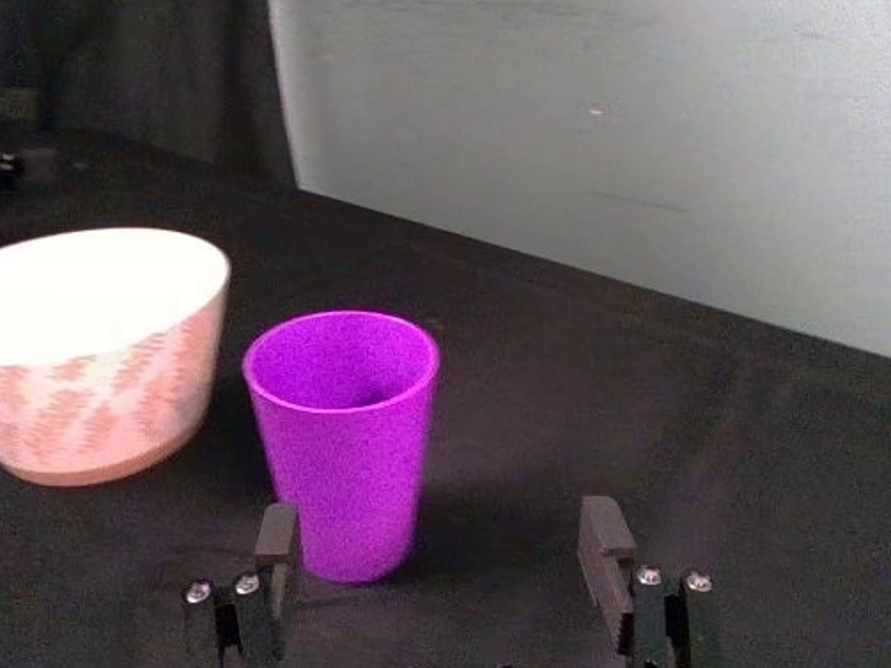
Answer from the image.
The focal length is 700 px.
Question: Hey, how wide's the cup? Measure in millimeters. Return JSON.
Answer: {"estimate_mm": 59}

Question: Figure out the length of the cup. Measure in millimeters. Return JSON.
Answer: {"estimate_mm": 95}

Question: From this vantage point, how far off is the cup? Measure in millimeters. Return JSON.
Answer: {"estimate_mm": 217}

